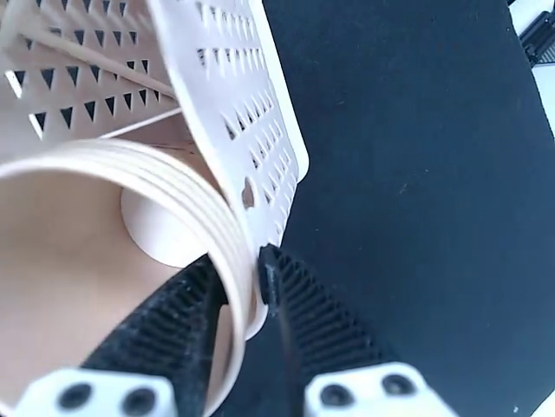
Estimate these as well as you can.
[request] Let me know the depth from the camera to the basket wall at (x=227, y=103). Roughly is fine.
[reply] 16 cm.
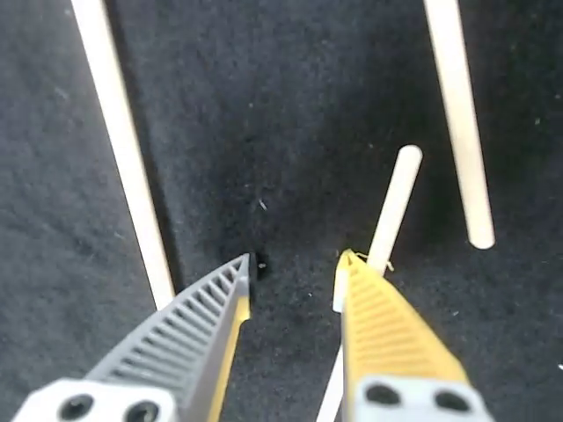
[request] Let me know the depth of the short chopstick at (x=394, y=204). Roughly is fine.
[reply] 11 cm.
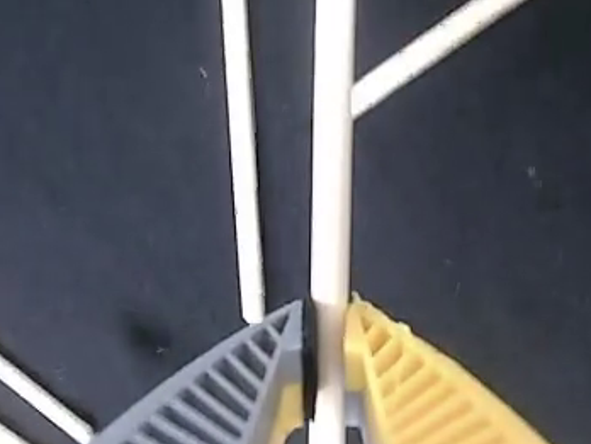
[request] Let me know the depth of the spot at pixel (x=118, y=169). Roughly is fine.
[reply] 25 cm.
